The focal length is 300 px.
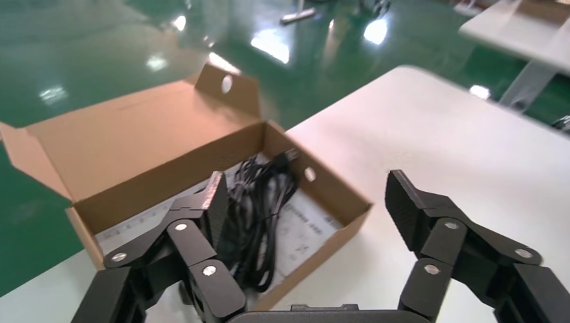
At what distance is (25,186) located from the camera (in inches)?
48.72

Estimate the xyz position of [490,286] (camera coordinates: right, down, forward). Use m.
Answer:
(0.071, 0.043, 0.101)

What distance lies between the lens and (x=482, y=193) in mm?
422

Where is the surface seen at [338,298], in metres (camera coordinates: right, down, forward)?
(0.051, 0.131, 0.283)

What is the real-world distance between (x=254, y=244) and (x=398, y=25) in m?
3.68

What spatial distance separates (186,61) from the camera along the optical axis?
2.13 m

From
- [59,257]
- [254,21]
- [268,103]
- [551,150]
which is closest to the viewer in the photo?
[551,150]

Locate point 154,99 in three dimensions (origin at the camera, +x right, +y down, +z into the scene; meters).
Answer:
(-0.191, -0.092, 0.441)

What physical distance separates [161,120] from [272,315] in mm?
373

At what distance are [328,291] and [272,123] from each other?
0.21 m

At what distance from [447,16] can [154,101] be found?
4.49 m

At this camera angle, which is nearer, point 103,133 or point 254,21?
point 103,133

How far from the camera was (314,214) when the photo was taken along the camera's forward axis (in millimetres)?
348

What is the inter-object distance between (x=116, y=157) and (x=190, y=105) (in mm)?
127

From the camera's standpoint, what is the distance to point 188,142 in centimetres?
35.3

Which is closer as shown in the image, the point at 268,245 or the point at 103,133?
the point at 268,245

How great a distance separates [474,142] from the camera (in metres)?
0.52

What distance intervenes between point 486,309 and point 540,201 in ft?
0.75

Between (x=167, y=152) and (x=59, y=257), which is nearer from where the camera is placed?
(x=167, y=152)

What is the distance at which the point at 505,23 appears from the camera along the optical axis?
107.0 centimetres

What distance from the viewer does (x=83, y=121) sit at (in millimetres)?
396

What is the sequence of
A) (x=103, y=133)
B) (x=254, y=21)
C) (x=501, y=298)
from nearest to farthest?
1. (x=501, y=298)
2. (x=103, y=133)
3. (x=254, y=21)

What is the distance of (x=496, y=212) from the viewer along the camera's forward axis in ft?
1.30
